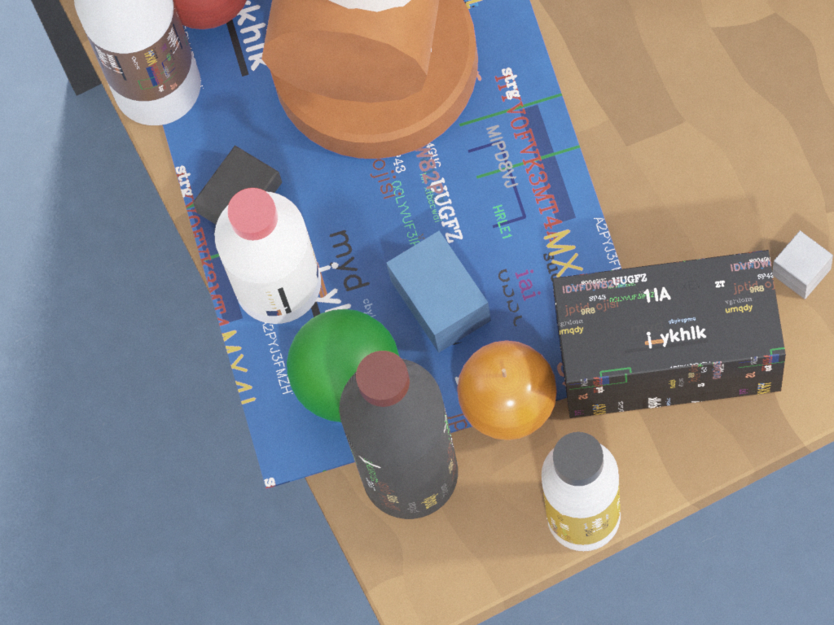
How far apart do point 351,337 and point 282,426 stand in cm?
9.5

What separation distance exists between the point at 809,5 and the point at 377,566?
48.1cm

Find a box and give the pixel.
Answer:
(669, 334)

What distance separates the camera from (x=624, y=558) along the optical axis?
249.7 cm

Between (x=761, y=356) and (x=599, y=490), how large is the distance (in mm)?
139

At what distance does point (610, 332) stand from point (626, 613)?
76.6 cm

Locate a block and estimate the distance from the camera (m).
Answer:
(439, 291), 1.819 m

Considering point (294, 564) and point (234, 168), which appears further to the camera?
point (294, 564)

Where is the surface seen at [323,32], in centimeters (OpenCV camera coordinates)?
(-5.7, -17.2, 173.7)

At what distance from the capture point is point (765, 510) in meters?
2.501

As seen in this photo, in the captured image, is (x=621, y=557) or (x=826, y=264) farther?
(x=621, y=557)

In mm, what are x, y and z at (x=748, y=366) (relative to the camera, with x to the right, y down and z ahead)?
(206, 34, 1760)

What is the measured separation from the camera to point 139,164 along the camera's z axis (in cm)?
266.4

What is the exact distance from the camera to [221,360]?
2590 millimetres

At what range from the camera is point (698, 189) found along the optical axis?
1869 millimetres

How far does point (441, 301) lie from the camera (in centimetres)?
181.7

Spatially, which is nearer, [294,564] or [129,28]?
[129,28]

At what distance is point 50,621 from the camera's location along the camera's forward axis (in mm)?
2519

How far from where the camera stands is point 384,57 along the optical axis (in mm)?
1759
